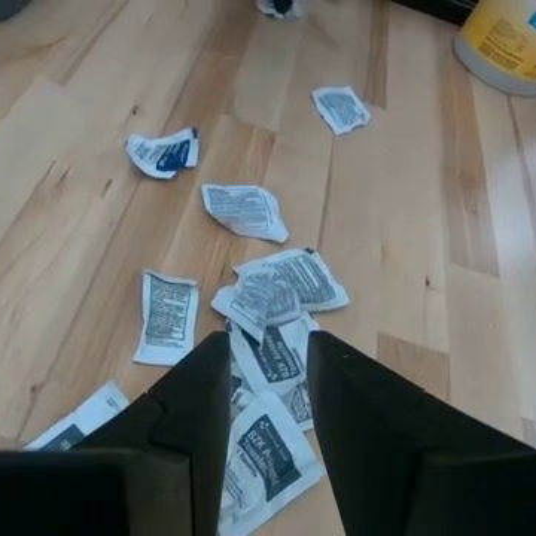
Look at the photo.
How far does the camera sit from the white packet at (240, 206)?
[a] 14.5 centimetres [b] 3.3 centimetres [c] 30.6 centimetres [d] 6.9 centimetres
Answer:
[c]
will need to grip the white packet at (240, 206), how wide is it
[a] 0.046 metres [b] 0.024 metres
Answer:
[a]
